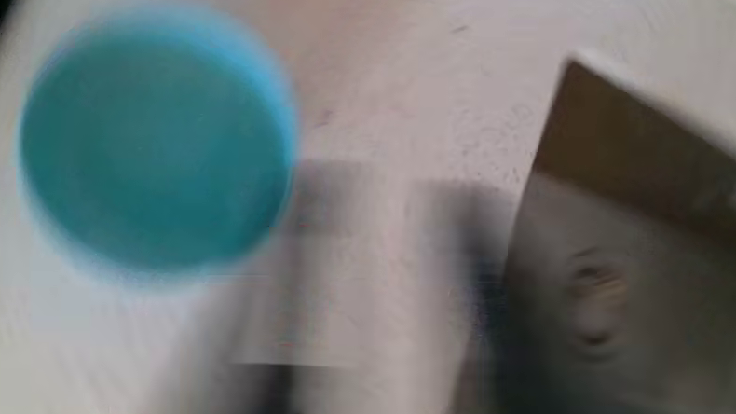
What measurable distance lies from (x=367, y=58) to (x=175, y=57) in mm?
116

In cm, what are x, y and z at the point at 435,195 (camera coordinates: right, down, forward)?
(3.8, -0.7, 35.6)

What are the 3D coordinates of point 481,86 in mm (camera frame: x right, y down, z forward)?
(68, -73, 371)

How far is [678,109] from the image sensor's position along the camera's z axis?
44.3 centimetres

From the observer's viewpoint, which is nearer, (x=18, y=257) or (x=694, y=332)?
(x=18, y=257)

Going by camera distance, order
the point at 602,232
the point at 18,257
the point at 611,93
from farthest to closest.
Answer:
the point at 602,232, the point at 611,93, the point at 18,257

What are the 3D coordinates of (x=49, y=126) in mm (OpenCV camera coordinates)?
(-131, -33, 241)

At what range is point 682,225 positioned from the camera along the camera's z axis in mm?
662

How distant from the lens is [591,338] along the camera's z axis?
68.3 cm

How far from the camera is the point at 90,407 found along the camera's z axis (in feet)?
0.918

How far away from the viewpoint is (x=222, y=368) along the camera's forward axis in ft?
0.994

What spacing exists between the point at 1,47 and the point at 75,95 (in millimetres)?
59

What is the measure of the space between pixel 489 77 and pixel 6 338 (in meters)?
0.297

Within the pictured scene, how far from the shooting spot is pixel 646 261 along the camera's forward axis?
71.3 centimetres

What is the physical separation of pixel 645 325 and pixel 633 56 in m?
0.396

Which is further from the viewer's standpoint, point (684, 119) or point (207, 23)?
point (684, 119)

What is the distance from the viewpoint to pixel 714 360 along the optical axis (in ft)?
2.428

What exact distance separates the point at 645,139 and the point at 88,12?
15.98 inches

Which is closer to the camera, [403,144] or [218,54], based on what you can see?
[218,54]

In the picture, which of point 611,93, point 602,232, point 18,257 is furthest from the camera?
point 602,232

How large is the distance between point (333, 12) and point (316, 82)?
4.1 centimetres

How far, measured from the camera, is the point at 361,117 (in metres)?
0.339

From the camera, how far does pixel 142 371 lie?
0.948 feet
